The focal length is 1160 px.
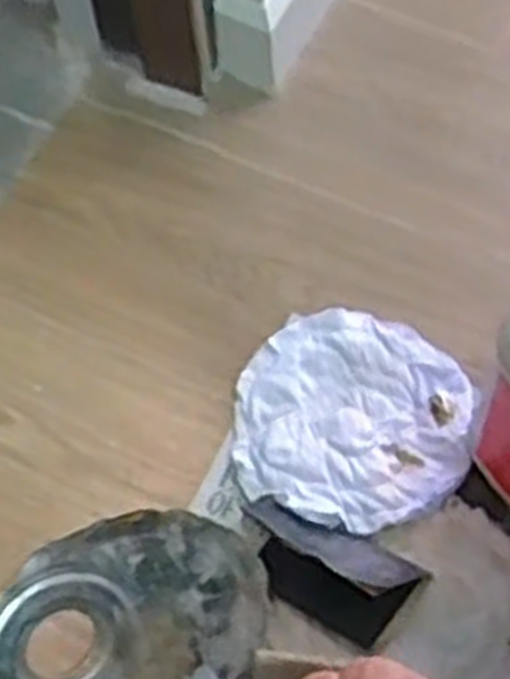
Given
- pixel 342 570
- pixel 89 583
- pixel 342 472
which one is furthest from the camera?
pixel 342 472

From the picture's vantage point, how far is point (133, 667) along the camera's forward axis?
532 millimetres

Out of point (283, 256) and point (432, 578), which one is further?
point (283, 256)

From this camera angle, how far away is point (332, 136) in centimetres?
101.6

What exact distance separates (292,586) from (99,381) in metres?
0.23

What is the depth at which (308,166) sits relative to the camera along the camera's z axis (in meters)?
1.02

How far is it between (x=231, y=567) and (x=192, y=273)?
16.56 inches

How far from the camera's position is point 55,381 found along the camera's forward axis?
2.920 feet

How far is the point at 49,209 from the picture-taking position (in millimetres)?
965

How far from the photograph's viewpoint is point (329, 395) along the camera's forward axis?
867 millimetres

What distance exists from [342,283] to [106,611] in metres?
0.47

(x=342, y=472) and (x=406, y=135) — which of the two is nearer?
(x=342, y=472)

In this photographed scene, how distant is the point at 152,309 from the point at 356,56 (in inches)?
11.86

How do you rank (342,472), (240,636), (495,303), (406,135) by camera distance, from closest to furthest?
(240,636) → (342,472) → (495,303) → (406,135)

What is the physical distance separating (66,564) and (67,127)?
58.2 cm

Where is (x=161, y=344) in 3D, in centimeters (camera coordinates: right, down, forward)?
(-7.3, 0.4, 91.0)

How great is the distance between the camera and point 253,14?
95.6 cm

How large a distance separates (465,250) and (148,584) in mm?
508

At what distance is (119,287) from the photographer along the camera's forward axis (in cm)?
92.6

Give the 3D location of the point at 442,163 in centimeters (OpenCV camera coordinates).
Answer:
(16.1, -15.1, 99.1)

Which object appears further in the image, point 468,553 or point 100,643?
point 468,553

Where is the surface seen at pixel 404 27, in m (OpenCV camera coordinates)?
(0.133, -0.276, 1.024)

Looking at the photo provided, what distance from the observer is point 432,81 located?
1.02m
